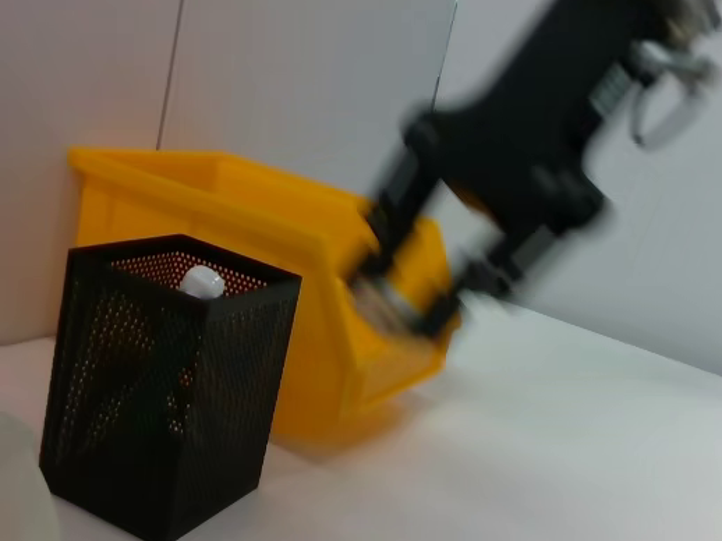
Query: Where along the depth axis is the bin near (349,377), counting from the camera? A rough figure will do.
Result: Approx. 45 centimetres
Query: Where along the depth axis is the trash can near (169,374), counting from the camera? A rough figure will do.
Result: Approx. 34 centimetres
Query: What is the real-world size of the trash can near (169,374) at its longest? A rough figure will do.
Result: Approx. 14 centimetres
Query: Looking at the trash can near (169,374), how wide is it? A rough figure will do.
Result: Approx. 10 centimetres
